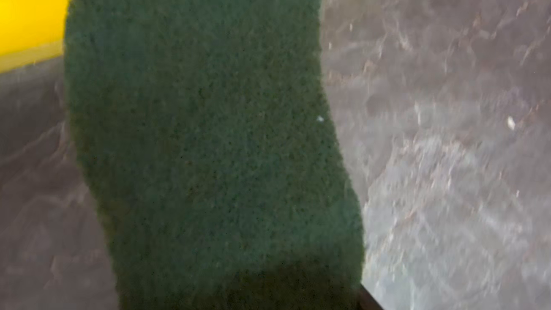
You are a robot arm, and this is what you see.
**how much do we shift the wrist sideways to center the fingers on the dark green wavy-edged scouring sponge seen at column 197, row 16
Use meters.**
0.013m left.

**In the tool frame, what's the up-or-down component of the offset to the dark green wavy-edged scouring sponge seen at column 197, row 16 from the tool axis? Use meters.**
Go 0.081m up.

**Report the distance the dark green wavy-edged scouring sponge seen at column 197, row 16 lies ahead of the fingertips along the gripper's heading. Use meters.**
Roughly 0.014m ahead of the tips.

